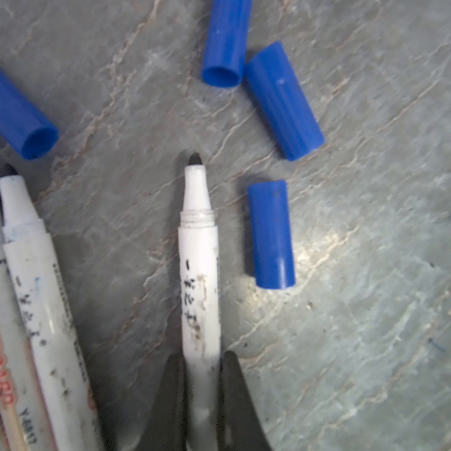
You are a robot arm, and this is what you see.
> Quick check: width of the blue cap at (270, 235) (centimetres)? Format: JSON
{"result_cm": 1.3}
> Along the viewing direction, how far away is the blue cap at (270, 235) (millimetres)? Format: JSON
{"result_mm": 88}
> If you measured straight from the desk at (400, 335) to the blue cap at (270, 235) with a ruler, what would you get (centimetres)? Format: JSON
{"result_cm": 7.1}
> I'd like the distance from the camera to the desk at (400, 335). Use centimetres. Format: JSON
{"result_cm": 10.5}
